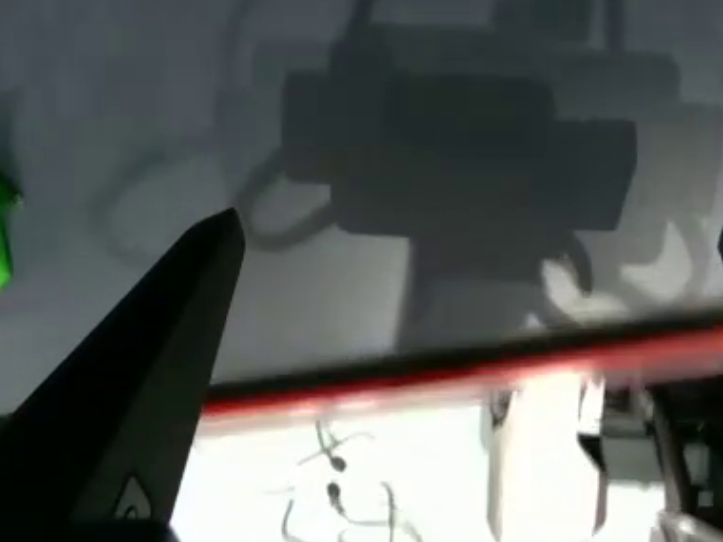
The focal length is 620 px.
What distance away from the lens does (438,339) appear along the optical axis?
184mm

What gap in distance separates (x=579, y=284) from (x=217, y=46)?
0.118 metres

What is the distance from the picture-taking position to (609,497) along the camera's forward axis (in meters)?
1.049

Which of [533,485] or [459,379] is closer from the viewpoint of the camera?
[459,379]

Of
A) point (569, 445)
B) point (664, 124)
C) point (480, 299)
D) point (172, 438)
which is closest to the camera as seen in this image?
point (172, 438)

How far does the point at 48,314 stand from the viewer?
20.3cm

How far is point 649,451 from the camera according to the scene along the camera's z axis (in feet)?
3.311

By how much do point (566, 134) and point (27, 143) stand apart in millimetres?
151

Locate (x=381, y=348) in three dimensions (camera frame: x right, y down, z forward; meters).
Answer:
(0.006, 0.023, 0.186)

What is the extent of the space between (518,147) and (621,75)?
3.2cm

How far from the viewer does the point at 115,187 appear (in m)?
0.186

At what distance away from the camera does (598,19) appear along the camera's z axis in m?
0.149

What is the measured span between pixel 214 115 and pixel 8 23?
0.060 meters

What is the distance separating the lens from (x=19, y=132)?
18.7 centimetres

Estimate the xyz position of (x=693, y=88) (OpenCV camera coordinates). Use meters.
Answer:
(0.085, -0.047, 0.149)

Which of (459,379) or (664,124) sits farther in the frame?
(459,379)

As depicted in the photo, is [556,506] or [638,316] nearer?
[638,316]

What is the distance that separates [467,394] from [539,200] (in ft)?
0.206

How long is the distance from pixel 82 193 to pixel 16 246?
29 mm

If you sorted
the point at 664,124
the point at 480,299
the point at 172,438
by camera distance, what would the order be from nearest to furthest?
the point at 172,438, the point at 664,124, the point at 480,299

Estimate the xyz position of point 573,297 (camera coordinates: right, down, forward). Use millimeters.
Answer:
(60, 8, 171)

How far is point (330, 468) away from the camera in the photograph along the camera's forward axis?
4.313 ft

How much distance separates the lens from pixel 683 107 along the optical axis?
0.495ft
